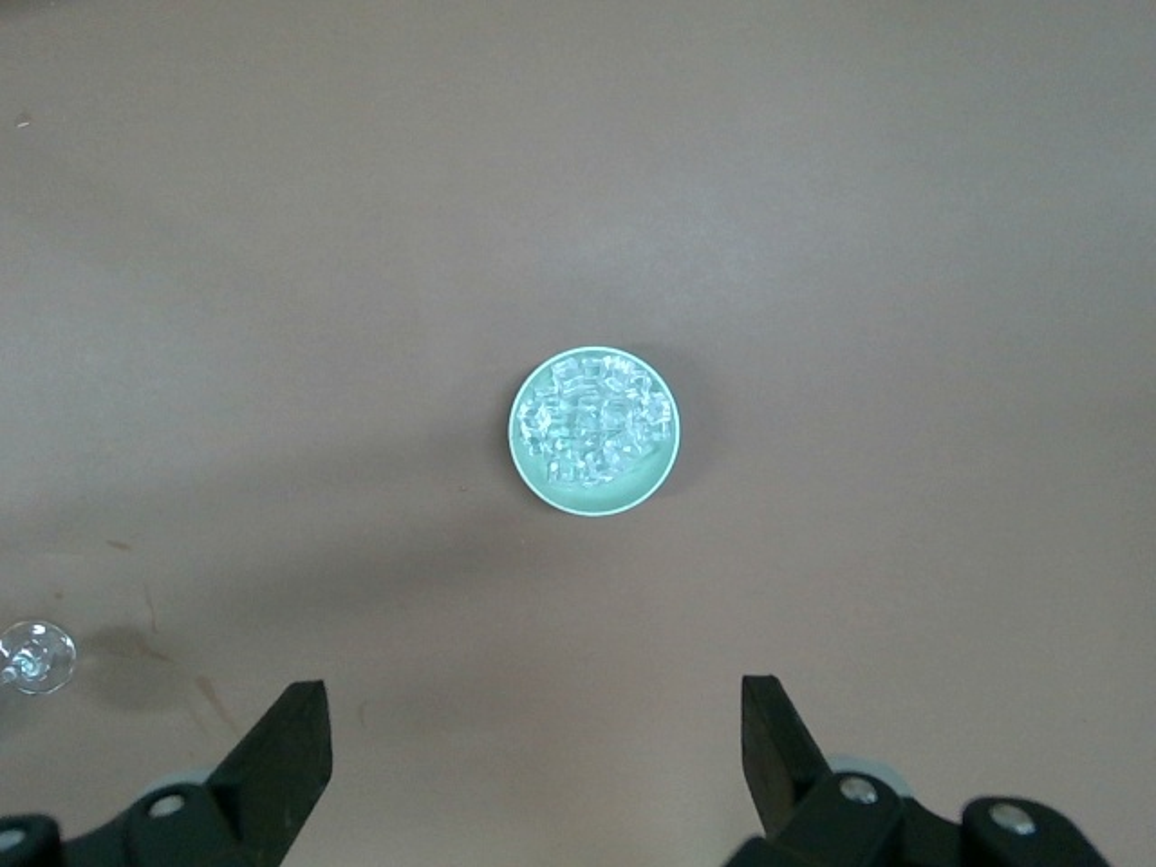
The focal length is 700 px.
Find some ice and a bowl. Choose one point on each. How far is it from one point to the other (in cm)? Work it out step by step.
Ice: at (593, 419), depth ≈ 56.4 cm
Bowl: at (524, 456), depth ≈ 55.6 cm
Difference across the image ≈ 6.2 cm
Depth difference = 56.4 - 55.6 = 0.8 cm
Total distance = √(difference across the image² + depth difference²) = √(6.2² + 0.8²) = 6.3 cm
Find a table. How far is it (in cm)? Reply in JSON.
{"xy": [533, 730], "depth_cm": 64.1}
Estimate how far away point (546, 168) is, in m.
0.570
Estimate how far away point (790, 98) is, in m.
0.564
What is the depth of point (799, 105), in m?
0.565
